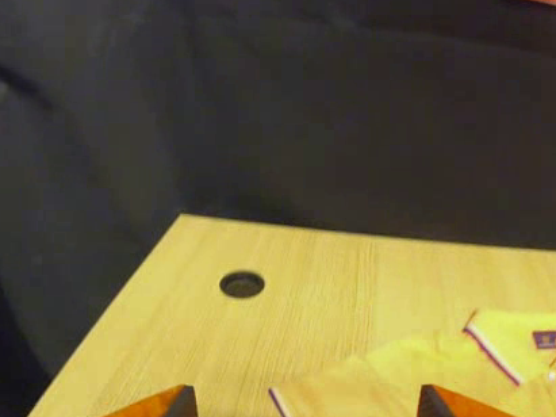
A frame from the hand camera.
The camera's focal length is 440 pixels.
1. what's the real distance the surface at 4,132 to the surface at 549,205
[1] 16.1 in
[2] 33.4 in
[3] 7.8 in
[2]
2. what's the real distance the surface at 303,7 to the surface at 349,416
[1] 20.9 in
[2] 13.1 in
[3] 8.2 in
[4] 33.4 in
[1]
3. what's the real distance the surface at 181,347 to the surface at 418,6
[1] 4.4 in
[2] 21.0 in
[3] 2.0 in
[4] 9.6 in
[2]
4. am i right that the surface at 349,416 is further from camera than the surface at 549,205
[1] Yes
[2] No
[2]
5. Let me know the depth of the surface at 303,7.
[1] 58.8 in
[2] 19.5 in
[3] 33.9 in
[2]
